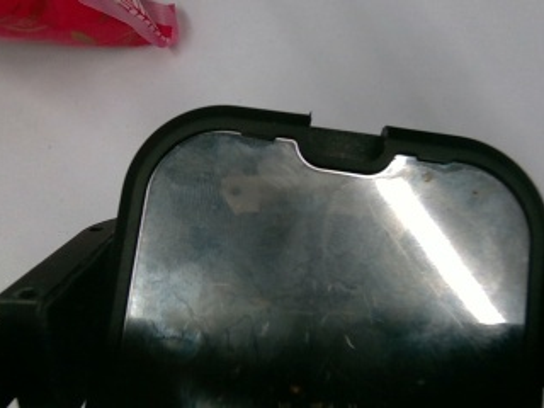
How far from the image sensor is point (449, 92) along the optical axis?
0.164 metres

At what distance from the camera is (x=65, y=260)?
70 millimetres

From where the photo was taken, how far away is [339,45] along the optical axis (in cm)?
16.6

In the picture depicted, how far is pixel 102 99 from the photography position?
15.8 centimetres

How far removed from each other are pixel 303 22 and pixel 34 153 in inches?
5.16

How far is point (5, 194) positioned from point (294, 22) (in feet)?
0.481

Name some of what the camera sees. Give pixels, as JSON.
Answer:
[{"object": "lidded box", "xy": [325, 281]}]

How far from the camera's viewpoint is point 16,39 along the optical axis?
161 mm

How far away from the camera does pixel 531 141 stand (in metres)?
0.161

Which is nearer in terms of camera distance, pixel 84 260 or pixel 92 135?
pixel 84 260

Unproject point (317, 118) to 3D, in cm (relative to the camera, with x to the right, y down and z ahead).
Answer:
(2.0, -3.8, 16.2)

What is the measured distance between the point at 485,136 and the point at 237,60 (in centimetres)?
11.4

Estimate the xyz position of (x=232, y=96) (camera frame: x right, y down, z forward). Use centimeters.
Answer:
(-1.8, -4.8, 16.3)

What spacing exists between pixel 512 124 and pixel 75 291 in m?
0.178

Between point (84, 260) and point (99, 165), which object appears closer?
point (84, 260)

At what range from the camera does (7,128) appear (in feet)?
0.516

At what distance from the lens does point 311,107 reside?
163mm
